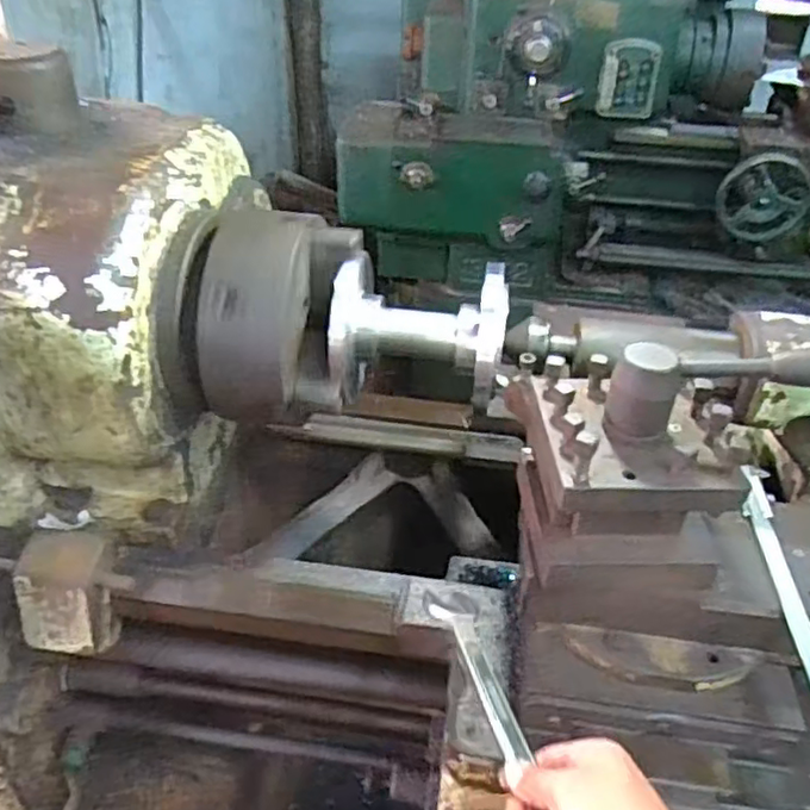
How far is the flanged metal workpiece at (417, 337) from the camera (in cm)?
79.5
